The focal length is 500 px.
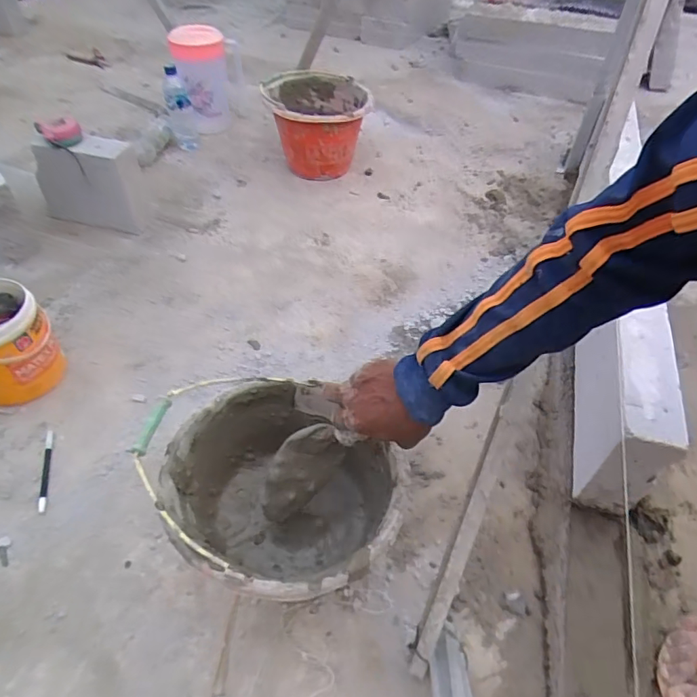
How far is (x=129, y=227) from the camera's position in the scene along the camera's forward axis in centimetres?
122.9

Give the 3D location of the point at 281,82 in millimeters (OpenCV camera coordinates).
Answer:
(-187, -745, 1391)

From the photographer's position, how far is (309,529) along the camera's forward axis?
662mm

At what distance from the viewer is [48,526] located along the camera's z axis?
73.4 cm

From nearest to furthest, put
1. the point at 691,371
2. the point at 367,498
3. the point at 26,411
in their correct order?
the point at 367,498
the point at 26,411
the point at 691,371

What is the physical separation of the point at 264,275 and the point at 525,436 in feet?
2.14

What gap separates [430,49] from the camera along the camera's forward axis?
87.80 inches

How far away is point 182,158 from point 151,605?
4.159 ft

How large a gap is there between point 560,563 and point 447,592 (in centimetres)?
21.0

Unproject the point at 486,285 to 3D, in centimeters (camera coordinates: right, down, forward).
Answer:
(31.8, -14.6, 114.5)

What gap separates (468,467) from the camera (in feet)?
2.63

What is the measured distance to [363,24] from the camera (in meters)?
2.21

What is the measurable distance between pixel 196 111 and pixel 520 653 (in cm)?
157.7

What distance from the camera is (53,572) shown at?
0.69 metres

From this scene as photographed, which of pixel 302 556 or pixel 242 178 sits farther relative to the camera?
pixel 242 178

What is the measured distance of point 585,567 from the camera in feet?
2.26

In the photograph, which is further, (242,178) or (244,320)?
(242,178)

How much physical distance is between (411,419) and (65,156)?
3.469ft

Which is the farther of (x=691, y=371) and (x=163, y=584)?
(x=691, y=371)

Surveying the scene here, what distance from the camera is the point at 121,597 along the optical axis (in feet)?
2.20

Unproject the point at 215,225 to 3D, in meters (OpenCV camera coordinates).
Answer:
(-0.343, -0.317, 1.279)

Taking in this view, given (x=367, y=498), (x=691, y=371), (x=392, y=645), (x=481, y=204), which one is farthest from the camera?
(x=481, y=204)

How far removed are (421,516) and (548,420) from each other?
287 millimetres
